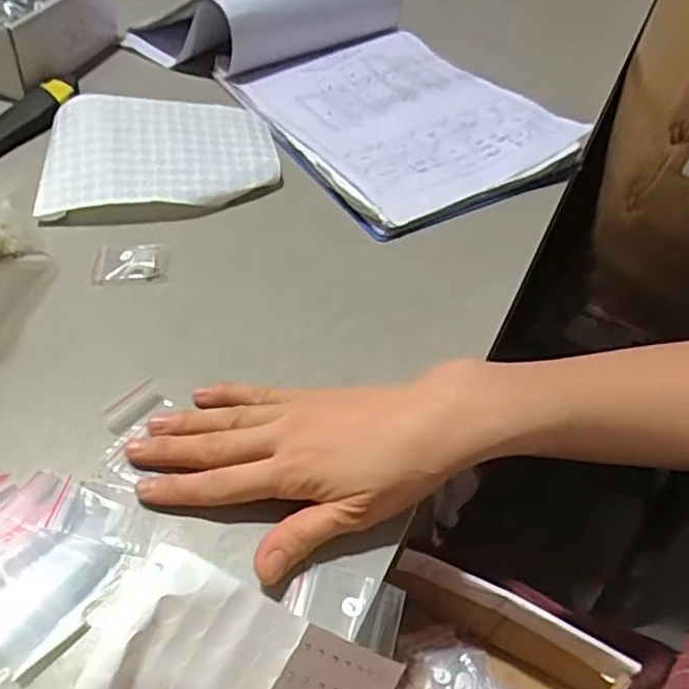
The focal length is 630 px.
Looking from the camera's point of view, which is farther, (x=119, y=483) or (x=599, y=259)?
(x=599, y=259)

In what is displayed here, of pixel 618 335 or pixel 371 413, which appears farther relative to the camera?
pixel 618 335

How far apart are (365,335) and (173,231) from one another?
169 mm

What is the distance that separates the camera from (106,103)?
0.542 metres

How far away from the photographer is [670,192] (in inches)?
26.31

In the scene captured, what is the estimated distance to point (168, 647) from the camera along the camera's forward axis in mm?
206

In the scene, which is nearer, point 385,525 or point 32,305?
point 385,525

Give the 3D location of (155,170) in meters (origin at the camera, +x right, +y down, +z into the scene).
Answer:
(-0.156, -0.139, 0.516)

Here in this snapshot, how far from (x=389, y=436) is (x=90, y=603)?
17.9cm

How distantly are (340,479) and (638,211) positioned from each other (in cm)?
49.3

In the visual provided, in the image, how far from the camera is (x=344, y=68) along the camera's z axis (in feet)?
2.234

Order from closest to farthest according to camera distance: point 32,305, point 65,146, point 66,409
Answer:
point 66,409
point 32,305
point 65,146

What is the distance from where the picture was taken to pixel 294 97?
0.637 meters

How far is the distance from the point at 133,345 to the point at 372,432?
188 mm

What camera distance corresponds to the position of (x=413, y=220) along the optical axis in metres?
0.530

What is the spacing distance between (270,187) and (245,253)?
0.267ft

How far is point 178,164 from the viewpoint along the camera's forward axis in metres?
0.522

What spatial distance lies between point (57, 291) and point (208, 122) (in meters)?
0.211

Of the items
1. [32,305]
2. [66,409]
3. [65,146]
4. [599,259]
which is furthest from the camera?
[599,259]

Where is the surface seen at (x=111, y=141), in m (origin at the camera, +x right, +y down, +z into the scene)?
(-0.194, -0.165, 0.519)

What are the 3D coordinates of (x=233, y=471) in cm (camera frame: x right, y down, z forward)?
(-6.1, 7.0, 33.6)

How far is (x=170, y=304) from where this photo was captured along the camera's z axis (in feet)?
1.504

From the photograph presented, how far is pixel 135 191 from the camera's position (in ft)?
1.639
